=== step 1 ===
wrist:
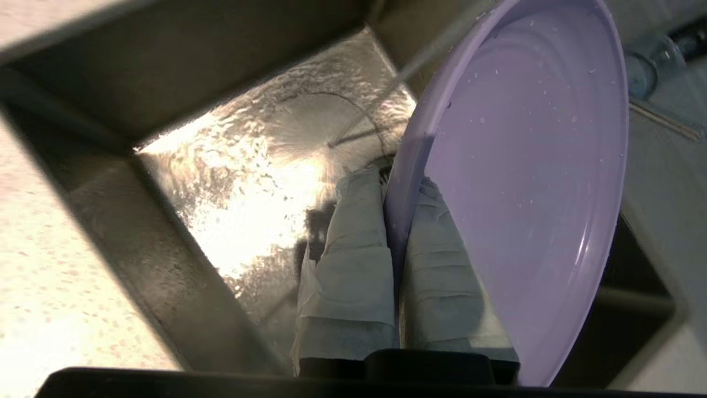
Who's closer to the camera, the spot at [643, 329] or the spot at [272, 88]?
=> The spot at [643, 329] is the nearer one.
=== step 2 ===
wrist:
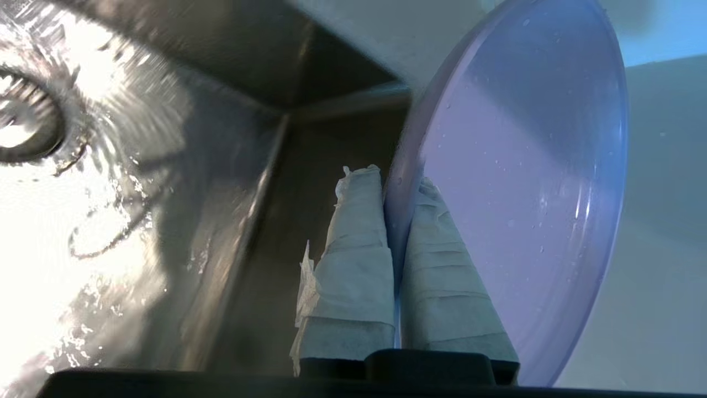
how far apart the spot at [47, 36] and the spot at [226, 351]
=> It comes to 35.2 cm.
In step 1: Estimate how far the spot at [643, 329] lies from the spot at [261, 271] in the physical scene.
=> About 44.6 cm, straight-line.
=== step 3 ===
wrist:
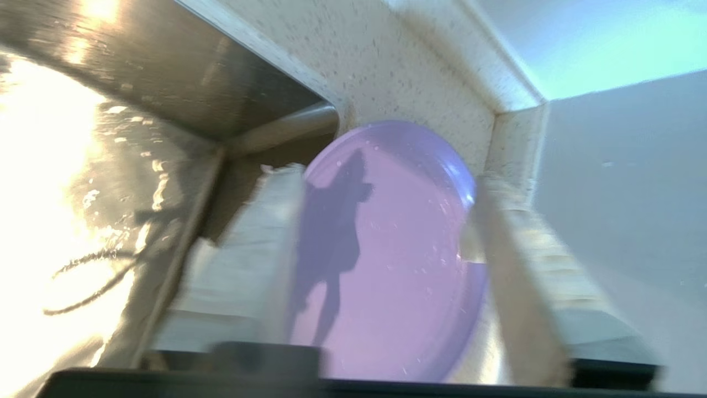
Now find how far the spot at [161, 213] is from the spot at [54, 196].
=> Roughly 9.1 cm.
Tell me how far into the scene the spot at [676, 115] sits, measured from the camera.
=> Maybe 29.5 cm.
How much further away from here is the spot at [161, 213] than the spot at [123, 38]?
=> Depth difference is 11.5 cm.
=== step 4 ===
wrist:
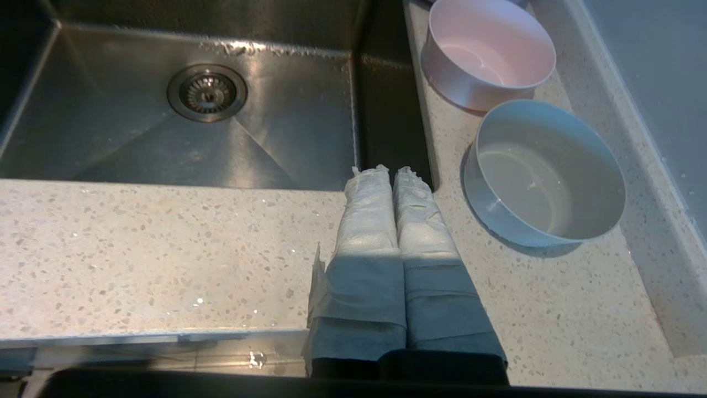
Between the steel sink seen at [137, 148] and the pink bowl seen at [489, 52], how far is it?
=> roughly 46.7 cm
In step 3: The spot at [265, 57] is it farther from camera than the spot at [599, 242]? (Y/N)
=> N
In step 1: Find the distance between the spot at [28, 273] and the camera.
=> Approximately 22.5 cm.
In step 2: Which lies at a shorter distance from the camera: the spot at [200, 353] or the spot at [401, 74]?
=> Should be the spot at [401, 74].
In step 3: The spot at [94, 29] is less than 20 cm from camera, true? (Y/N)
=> N
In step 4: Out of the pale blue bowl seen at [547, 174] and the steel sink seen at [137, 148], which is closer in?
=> The pale blue bowl is closest.
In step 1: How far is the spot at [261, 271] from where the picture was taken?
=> The spot at [261, 271] sits about 47.0 cm away.
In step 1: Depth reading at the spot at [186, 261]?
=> The camera is 40.1 cm from the spot at [186, 261].
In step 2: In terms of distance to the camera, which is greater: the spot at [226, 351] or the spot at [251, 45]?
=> The farther one is the spot at [226, 351].
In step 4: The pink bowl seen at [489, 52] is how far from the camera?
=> 36.6 cm from the camera.
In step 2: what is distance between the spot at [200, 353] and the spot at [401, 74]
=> 37.5 cm
